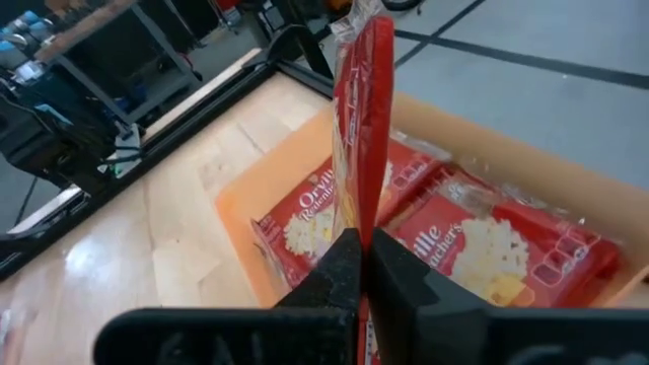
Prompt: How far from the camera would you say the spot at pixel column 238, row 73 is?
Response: 610 mm.

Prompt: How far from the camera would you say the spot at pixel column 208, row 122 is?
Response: 570 mm.

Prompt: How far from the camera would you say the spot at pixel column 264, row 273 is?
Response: 278 mm.

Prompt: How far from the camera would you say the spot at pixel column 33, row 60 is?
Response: 2008 mm.

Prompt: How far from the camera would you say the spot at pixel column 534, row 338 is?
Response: 35 mm.

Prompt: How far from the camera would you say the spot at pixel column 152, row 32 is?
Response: 2286 mm.

